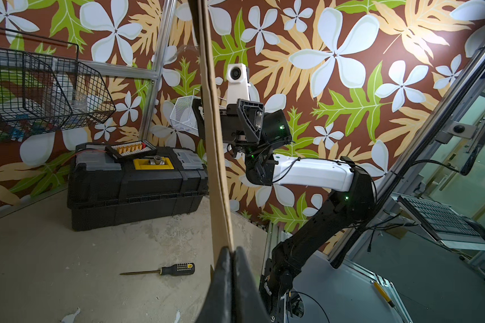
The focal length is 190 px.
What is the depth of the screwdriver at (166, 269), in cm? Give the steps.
True span ≈ 19.1 cm
Edges: (120, 273), (194, 268)
Apparent span = √((194 − 120)² + (273 − 268)²) = 74 px
Distance from the camera = focal length × true span / apparent span = 190 × 19.1 / 74 = 49.0 cm
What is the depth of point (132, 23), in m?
0.664
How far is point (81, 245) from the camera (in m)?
0.512
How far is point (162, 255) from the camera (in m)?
0.574
